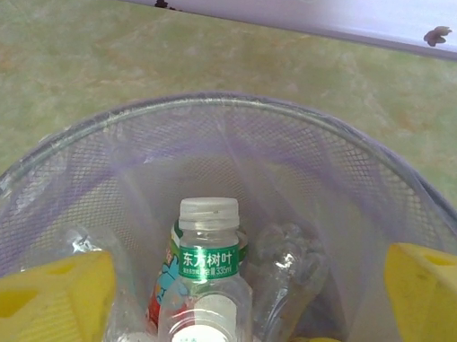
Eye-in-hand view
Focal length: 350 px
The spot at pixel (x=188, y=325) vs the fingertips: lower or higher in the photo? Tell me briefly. The spot at pixel (x=188, y=325) is lower in the photo.
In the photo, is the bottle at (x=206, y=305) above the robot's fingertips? No.
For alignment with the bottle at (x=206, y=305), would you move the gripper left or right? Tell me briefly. For alignment with the bottle at (x=206, y=305), the direction of travel is left.
